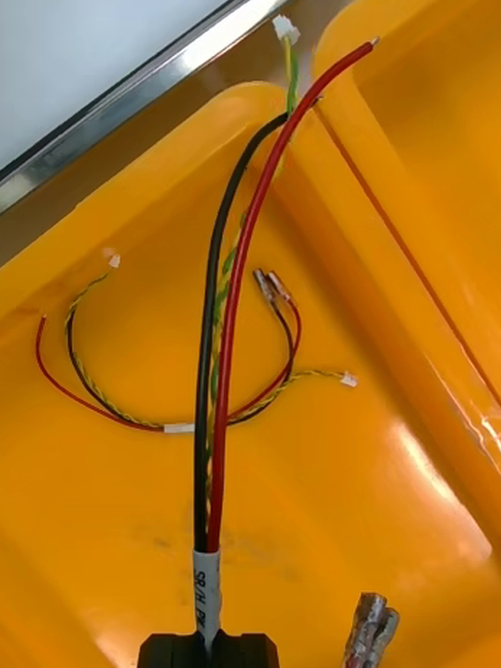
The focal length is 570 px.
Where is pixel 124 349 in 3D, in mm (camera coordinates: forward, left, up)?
(292, 65, -8)

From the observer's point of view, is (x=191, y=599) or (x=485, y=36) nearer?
(x=485, y=36)

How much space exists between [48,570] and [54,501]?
0.043 meters

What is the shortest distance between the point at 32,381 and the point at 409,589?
0.792 ft

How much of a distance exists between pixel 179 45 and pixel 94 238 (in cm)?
11.2

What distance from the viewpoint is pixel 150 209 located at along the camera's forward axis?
0.226m

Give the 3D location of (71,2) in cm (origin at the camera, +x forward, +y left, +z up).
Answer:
(26.6, 8.3, 15.3)

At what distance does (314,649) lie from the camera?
325mm

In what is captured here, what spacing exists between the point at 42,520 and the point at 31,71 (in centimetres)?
23.0

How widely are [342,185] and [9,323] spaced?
15.7 centimetres

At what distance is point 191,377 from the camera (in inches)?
11.67

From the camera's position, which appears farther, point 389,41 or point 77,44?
point 77,44

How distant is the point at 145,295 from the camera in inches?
11.35

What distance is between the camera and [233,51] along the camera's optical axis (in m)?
0.278

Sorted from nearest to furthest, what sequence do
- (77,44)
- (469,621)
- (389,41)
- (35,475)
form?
(389,41) → (77,44) → (35,475) → (469,621)

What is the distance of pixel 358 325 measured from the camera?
0.973ft

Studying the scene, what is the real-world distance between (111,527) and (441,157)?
0.257 meters

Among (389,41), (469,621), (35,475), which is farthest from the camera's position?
(469,621)

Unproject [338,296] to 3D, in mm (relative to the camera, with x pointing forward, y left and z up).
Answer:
(294, -44, 18)

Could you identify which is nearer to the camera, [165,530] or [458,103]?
[458,103]

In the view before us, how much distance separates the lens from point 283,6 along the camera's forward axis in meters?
0.247

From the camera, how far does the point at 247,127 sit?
0.219m

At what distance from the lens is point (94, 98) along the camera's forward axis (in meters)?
0.272
